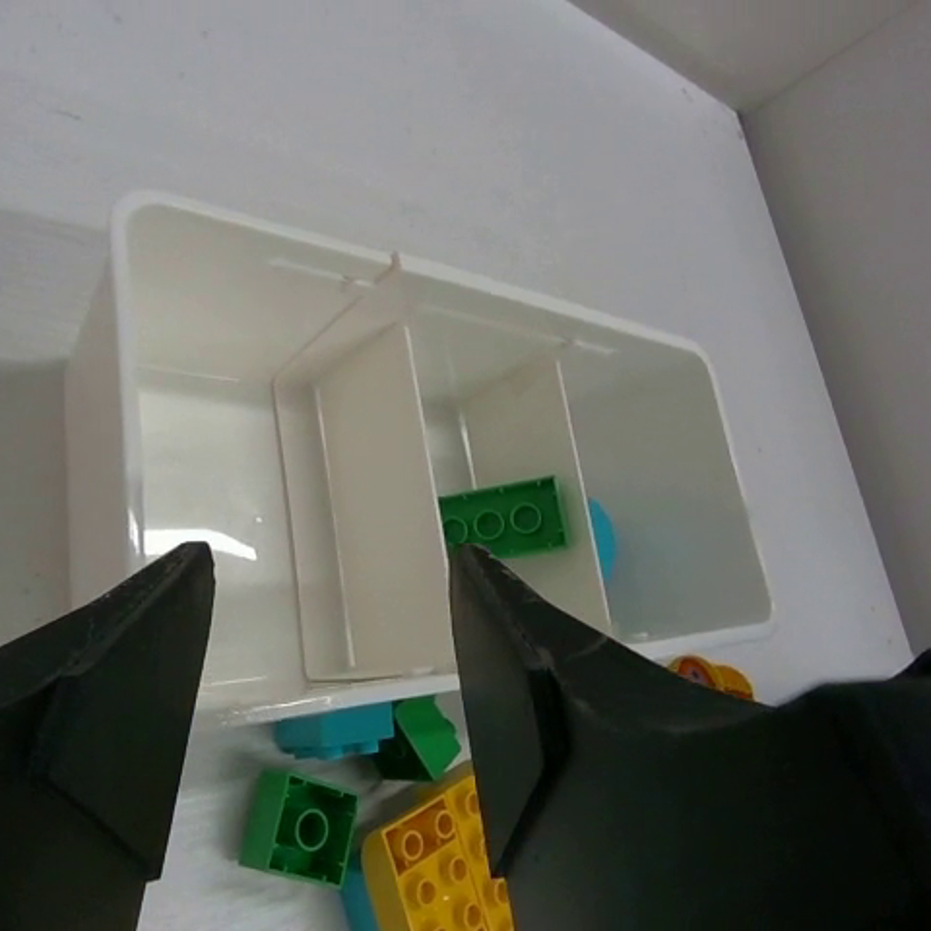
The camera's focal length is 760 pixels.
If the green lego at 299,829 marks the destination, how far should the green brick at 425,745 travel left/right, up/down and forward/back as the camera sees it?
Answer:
4.5 cm left, then 2.2 cm down, then 2.0 cm back.
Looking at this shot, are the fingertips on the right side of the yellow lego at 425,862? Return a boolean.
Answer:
False
